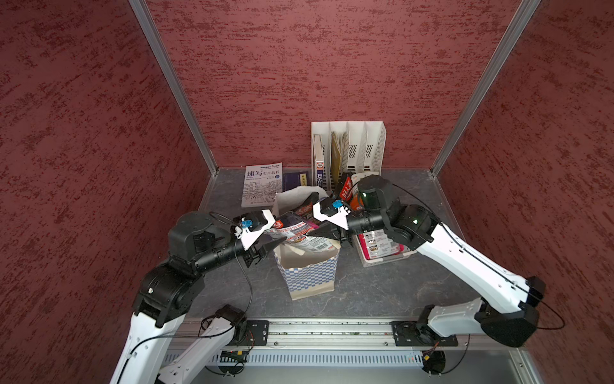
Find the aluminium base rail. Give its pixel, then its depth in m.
(285, 335), 0.765 m
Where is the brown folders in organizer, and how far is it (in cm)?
(339, 149), 98.6 cm
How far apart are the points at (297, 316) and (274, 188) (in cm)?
57.7
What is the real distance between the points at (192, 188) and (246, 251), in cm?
74.2
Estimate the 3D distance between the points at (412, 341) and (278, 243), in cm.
57.9
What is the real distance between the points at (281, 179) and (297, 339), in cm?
69.0
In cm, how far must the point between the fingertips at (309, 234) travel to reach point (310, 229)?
2.3
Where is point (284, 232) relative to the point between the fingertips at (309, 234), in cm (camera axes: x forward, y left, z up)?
-2.3, 5.9, 0.9
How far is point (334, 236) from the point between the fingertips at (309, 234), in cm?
6.8
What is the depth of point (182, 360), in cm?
51.1
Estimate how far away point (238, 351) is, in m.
0.73
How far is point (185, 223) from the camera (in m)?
0.40
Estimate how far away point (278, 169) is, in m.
1.21
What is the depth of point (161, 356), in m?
0.38
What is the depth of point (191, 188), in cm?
106.1
